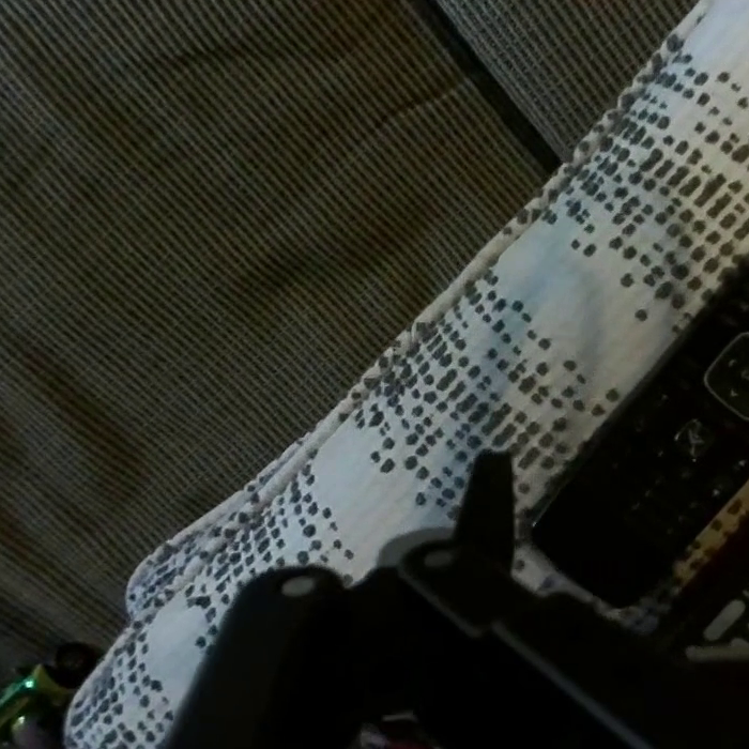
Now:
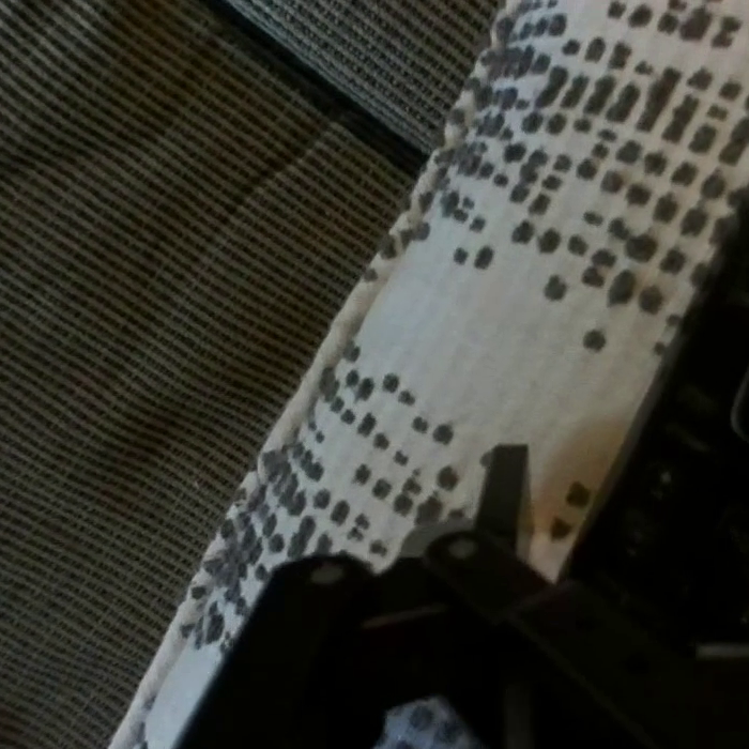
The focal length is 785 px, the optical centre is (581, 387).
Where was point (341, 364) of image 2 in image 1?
[481, 283]
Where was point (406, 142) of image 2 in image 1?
[520, 113]
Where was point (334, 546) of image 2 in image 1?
[467, 389]
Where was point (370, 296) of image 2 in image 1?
[505, 245]
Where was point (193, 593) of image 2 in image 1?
[353, 395]
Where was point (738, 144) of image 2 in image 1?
[746, 230]
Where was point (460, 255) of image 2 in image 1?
[575, 243]
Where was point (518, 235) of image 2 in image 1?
[612, 244]
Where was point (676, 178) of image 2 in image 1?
[708, 238]
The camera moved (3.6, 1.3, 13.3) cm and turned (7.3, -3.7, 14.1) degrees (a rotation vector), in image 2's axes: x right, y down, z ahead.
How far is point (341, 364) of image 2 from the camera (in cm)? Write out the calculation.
Match in image 1: (481, 283)
Lens distortion: small
Corrected for the turn = (481, 283) rotated by (-7.3, 3.7, -14.1) degrees = (522, 404)
Shift in x = 522 − 341 = 181 px
Pixels from centre = 522 − 581 = -59 px
Depth = (focal length × move right − pixels from centre × move ahead) / shift = (785 × 3.6 − (-59) × 13.3) / 181 = (2826 − (-784.7)) / 181 = 3610.7 / 181 = 19.9 cm
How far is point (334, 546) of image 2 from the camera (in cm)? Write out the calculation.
Match in image 1: (467, 389)
Lens distortion: small
Corrected for the turn = (467, 389) rotated by (-7.3, 3.7, -14.1) degrees = (533, 510)
Shift in x = 533 − 334 = 199 px
Pixels from centre = 533 − 581 = -48 px
Depth = (focal length × move right − pixels from centre × move ahead) / shift = (785 × 3.6 − (-48) × 13.3) / 199 = (2826 − (-638.4)) / 199 = 3464.4 / 199 = 17.4 cm
